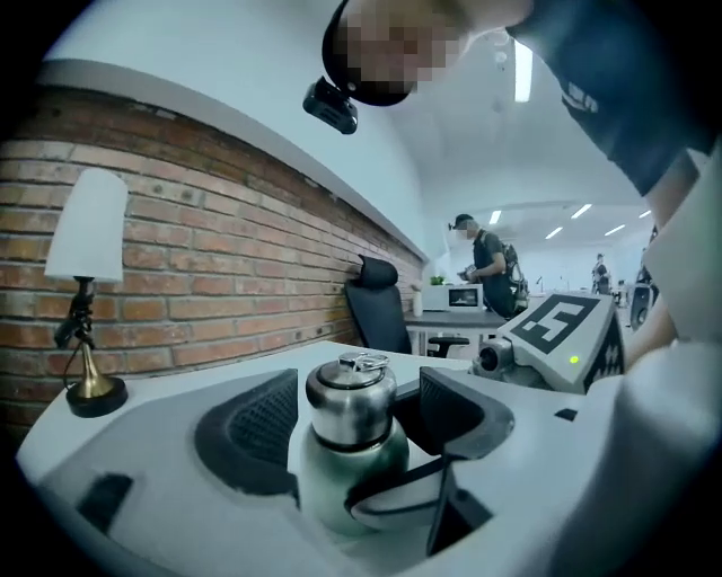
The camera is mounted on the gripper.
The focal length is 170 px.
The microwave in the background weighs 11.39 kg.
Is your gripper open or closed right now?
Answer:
Open, with its jaws around the bottle
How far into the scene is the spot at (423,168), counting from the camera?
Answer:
2.365 metres.
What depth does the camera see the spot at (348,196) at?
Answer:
0.781 metres.
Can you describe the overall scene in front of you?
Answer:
You are at a white table with a metal-topped, pale green bottle between your gripper's jaws and a white-shaded lamp to the left, beside a brick wall. A person leans in close by, near another device with a black-and-white marker on it. In the background of the bright room are an office chair, a microwave on a table and other people, one of them wearing a cap and a backpack.
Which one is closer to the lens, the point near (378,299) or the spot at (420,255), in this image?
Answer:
The point near (378,299).
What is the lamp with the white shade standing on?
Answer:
The white table
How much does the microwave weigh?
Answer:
11.39 kg
